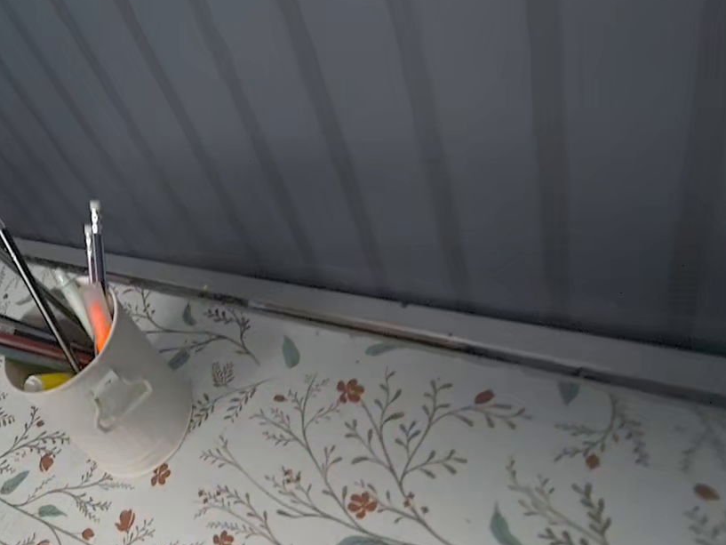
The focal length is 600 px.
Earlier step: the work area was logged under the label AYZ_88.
Which is closer to the camera if you compare the spot at pixel (4,108) and the pen cup seen at (117,405)? Answer in a sentence.
The pen cup seen at (117,405) is nearer.

For this image, determine the depth of the spot at pixel (162,428). I need it in mm. Tell me briefly.
Roughly 393 millimeters.

Please compute the straight-line distance between the spot at pixel (406,238) and the pen cup seen at (117,405). I need it in mm. Tell me briefly.
About 212 millimeters.

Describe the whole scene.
A pale cup filled with pens and pencils stands at the left on a white surface printed with leafy stems and rust-coloured flowers. Behind it is a grey backdrop with darker stripes, with a pale ledge running along its base.

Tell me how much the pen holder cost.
I can't tell what the pen holder cost from a photo.

Between the spot at pixel (434,261) and the spot at pixel (152,153), how far is it, in mm? Tell me briefly.
Looks like 223 millimeters.

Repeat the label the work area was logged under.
The work area was logged under the label AYZ_88.

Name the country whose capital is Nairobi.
Nairobi is the capital of Kenya.

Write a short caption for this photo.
Pen holder on a floral-patterned surface

